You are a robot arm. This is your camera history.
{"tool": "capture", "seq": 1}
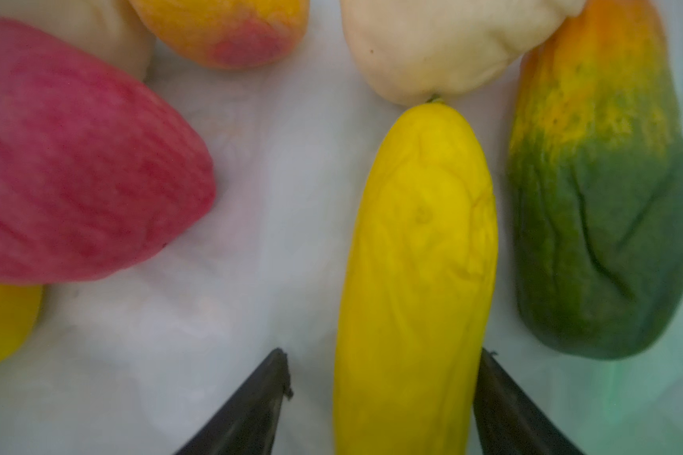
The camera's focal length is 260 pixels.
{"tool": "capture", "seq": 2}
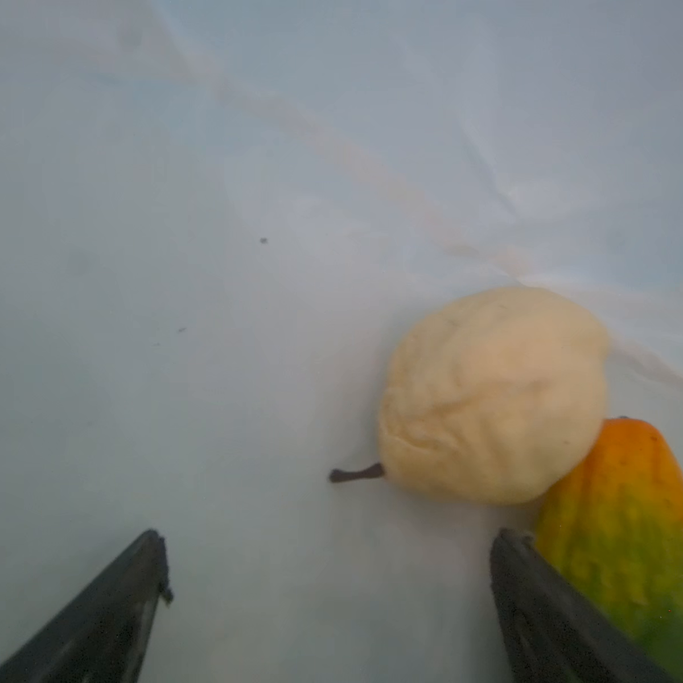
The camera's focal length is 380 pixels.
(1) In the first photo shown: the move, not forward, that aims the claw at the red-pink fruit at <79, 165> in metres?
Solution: left: 0.073 m, up: 0.067 m
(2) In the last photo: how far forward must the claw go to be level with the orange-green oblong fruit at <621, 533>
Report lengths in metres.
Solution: 0.008 m
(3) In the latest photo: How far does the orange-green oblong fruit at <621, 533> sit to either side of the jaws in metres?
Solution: right: 0.082 m
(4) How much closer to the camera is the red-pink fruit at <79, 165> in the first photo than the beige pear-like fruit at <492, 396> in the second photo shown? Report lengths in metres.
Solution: 0.042 m
